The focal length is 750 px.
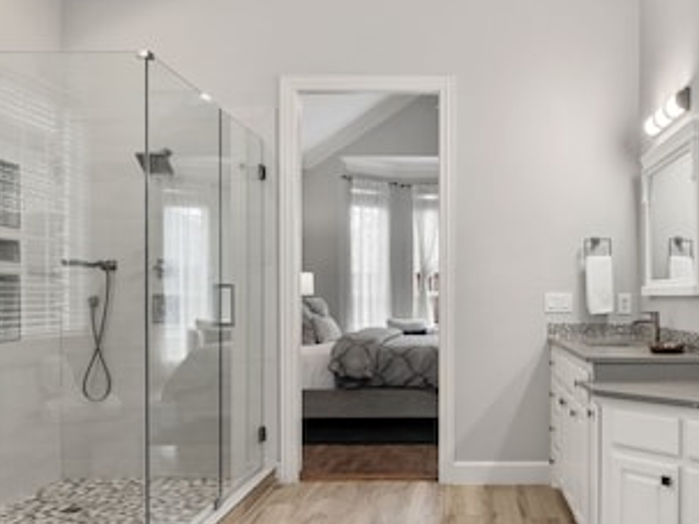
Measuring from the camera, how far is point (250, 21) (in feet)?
14.6

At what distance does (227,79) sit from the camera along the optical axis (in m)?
4.48

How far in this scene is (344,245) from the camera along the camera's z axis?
28.1ft

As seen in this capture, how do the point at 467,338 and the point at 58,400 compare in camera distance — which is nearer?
the point at 58,400

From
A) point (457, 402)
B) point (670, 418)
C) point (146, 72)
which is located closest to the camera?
point (670, 418)

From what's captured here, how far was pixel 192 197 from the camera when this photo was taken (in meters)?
3.62

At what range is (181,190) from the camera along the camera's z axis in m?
3.54

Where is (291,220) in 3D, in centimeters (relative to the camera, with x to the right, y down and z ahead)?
(-30, -23, 438)

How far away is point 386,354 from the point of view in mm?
5445

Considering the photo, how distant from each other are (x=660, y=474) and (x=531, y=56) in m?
2.61

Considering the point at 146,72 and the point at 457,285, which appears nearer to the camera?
the point at 146,72

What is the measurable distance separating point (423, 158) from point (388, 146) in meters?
0.46

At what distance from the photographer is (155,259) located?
3.34 m

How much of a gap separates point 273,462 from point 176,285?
1376 millimetres

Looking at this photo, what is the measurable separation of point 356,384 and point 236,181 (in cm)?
207

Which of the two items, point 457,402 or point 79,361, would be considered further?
point 457,402

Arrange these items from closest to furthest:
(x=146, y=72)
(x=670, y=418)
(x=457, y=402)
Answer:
(x=670, y=418)
(x=146, y=72)
(x=457, y=402)

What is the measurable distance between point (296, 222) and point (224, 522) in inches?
65.6

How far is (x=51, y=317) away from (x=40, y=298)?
0.30 ft

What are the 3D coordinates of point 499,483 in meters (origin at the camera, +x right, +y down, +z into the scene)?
(0.85, 1.25, 4.10)

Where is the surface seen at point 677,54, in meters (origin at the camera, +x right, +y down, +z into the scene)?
(1.51, -0.96, 3.28)

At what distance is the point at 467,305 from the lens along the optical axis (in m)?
4.19

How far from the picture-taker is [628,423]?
99.3 inches
